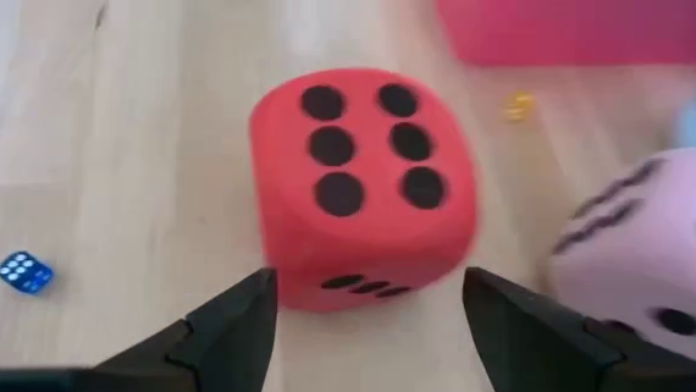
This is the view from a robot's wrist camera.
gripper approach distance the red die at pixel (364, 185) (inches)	1.4
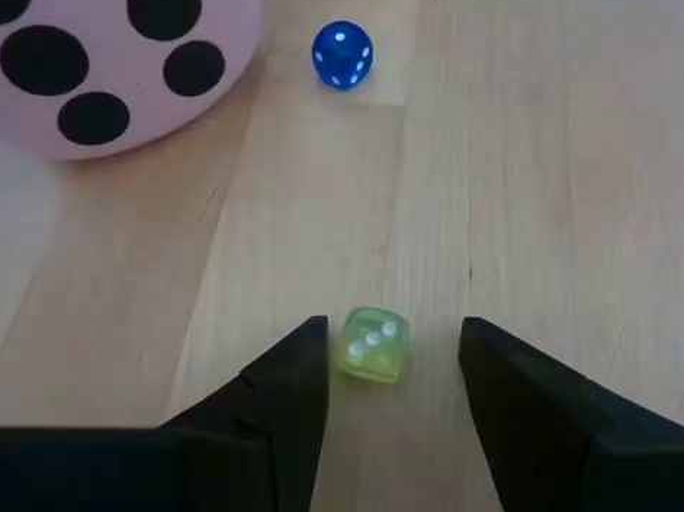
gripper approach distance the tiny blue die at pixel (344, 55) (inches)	2.1
